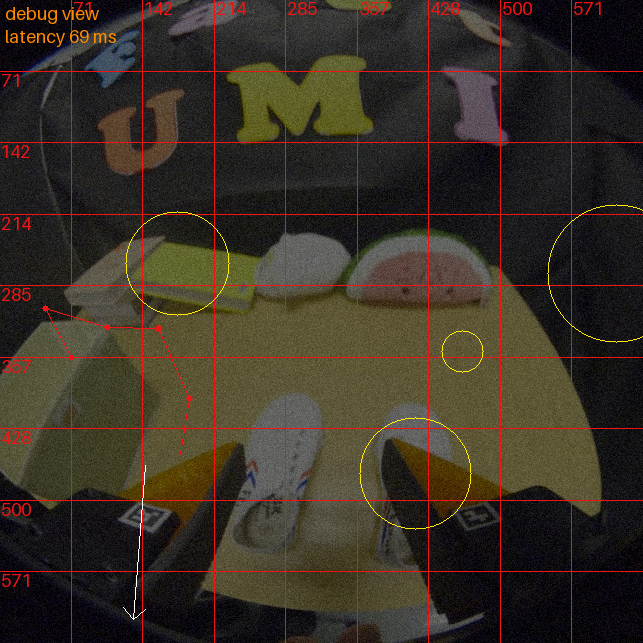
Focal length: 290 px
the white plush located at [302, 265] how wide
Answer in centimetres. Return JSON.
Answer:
{"result_cm": 18.2}
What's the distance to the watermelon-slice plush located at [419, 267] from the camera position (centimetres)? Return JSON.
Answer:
{"result_cm": 47.1}
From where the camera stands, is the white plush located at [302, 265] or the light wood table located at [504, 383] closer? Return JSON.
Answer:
{"result": "light wood table"}
